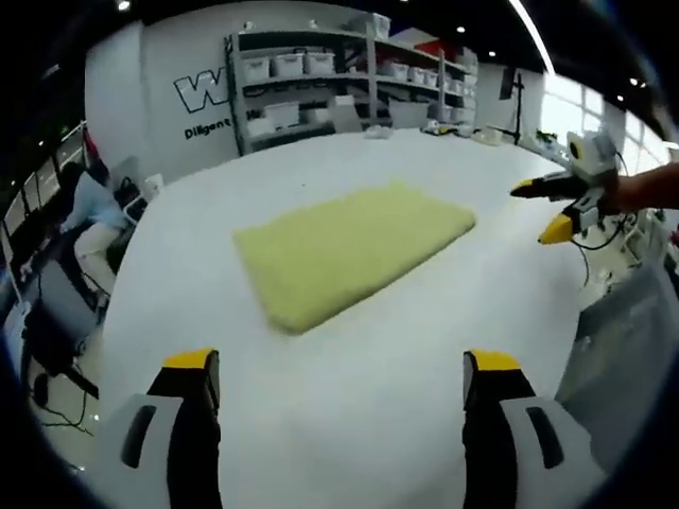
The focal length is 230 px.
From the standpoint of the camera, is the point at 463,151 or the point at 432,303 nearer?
the point at 432,303

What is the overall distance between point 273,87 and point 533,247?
9.218ft

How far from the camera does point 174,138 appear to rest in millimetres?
1631

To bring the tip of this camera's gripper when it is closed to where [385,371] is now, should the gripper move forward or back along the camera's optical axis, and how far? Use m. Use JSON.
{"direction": "forward", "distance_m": 0.050}

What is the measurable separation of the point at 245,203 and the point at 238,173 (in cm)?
29.1

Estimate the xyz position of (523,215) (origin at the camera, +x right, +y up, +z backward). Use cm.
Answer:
(39.9, 8.5, -37.9)

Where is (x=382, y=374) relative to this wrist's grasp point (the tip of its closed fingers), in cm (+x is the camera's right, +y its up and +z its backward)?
(3.6, -5.4, -4.8)

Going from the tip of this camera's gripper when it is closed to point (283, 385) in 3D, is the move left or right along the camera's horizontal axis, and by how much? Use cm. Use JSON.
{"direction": "left", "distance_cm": 5.0}

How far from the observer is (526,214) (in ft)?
1.258

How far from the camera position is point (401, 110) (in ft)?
4.504

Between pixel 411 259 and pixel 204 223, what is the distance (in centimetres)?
40.5

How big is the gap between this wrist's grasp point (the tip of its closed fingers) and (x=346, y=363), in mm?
75

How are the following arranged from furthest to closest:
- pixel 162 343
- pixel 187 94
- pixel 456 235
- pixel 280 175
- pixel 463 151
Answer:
pixel 187 94, pixel 463 151, pixel 280 175, pixel 456 235, pixel 162 343

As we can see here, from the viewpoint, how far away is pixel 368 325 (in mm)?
214

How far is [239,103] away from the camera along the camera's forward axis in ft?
4.812

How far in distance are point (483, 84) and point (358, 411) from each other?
590.3 cm

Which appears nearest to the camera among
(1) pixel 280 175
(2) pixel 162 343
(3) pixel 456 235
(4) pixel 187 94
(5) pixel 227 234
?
(2) pixel 162 343

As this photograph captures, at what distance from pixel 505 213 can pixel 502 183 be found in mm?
225

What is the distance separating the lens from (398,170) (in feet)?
1.898

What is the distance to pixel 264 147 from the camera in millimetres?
2251

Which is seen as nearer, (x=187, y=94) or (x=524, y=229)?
(x=524, y=229)

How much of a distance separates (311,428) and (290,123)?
2503 millimetres

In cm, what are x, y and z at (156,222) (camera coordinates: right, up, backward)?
(-50.1, 8.4, -44.2)

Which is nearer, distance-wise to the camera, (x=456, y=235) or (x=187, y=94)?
(x=456, y=235)

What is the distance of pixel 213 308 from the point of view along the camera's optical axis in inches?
9.22

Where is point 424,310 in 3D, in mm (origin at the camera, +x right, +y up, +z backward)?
(86, -60, -224)

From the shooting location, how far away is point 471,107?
11.485ft
